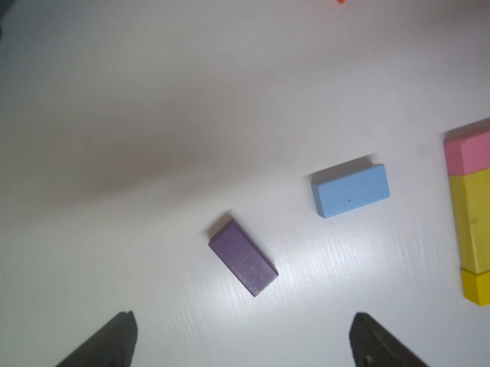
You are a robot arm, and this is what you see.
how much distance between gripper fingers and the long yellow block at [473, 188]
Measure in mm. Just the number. 233
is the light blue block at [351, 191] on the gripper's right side yes
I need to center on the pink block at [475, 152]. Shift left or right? right
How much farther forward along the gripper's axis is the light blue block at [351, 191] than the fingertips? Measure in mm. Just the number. 106
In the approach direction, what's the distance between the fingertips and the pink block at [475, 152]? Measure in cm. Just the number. 12.4
